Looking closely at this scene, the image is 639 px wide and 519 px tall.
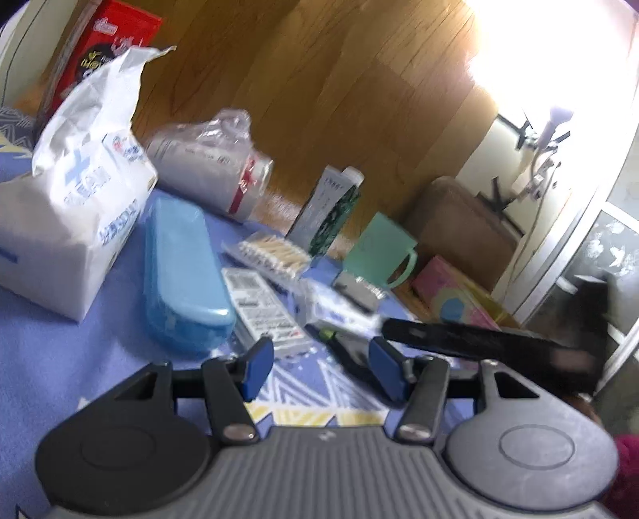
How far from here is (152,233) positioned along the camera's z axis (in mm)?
169

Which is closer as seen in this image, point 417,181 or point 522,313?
point 417,181

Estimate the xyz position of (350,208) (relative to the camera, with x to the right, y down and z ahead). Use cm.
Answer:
(2.7, -7.6, 34.6)

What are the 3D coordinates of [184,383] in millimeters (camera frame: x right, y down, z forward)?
(-46, 36, 84)

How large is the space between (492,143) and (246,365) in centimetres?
59.1

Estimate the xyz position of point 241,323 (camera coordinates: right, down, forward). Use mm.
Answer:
(-55, 32, 184)

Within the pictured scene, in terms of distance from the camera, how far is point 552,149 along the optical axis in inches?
18.12

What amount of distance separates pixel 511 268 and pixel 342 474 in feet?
2.661

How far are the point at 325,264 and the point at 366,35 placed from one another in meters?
0.353

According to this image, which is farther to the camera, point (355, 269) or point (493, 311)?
point (493, 311)

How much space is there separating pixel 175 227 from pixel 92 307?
0.082 meters

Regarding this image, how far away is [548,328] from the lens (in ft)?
2.055

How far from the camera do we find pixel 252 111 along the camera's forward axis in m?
0.369

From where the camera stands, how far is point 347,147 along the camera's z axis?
432 mm

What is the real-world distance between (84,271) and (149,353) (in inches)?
2.14

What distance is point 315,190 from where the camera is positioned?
0.338m

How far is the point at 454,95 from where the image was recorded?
0.410 meters

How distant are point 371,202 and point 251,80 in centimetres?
27.9

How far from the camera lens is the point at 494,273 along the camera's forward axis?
62.6 cm

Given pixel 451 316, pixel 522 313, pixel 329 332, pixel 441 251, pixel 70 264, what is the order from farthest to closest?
pixel 522 313
pixel 441 251
pixel 451 316
pixel 329 332
pixel 70 264

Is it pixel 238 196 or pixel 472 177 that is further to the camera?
pixel 472 177

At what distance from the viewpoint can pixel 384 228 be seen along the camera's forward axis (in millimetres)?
410

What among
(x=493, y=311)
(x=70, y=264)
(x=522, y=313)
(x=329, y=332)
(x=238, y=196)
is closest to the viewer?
(x=70, y=264)
